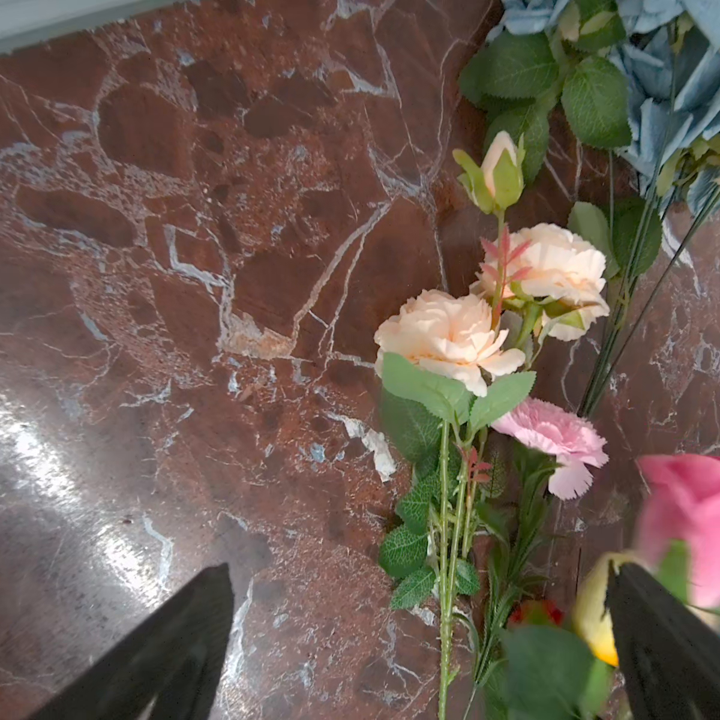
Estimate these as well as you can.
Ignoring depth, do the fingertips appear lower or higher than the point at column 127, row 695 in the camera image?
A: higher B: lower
A
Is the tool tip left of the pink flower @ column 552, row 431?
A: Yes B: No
A
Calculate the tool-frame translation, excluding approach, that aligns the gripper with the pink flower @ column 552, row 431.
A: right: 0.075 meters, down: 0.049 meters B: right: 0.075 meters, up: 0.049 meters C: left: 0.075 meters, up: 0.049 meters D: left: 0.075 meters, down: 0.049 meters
A
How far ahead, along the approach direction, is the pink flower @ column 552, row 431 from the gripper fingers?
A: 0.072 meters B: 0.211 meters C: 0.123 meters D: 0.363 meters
C
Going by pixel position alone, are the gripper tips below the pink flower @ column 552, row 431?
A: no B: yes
B
